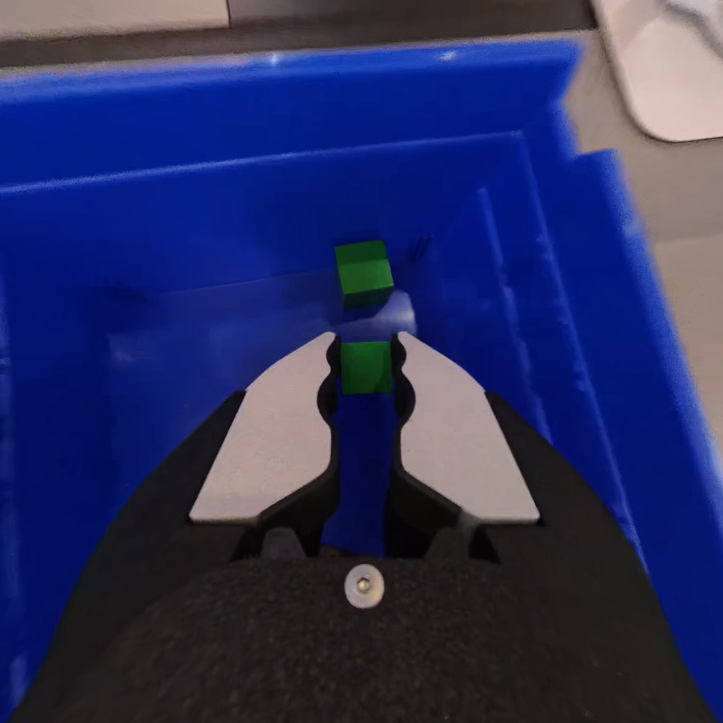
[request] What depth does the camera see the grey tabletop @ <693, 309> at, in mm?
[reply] 195 millimeters
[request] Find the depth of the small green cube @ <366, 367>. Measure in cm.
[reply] 12.9 centimeters
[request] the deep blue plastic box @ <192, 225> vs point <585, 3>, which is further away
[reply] point <585, 3>
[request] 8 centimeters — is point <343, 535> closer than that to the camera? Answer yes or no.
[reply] no
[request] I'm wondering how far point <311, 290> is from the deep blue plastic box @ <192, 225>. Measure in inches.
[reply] 2.7 inches
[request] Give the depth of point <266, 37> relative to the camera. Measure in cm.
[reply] 20.6 centimeters
